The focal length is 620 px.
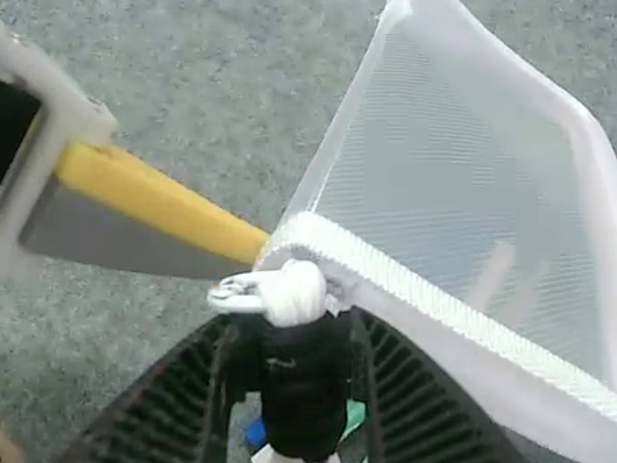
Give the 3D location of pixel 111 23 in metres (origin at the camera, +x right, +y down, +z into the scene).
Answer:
(-0.097, -0.103, 0.314)

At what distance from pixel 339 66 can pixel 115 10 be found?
11.5 centimetres

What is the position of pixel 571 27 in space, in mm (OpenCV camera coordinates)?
(136, -105, 319)

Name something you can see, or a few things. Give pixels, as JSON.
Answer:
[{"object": "pouch", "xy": [492, 213]}]

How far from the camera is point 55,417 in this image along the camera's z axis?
26.5 cm

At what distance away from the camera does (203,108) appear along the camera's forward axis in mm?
303

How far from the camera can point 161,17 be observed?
0.32 meters

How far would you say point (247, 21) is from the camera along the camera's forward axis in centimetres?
31.6

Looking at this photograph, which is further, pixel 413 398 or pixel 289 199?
pixel 289 199

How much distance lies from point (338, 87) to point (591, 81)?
12.9cm

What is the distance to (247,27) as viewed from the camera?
0.32 metres

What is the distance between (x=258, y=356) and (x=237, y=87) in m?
0.21

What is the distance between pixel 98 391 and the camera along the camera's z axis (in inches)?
10.56

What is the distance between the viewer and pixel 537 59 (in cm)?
31.4

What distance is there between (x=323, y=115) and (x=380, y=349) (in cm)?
20.5

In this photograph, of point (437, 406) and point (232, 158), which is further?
point (232, 158)

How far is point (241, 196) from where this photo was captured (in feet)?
0.96
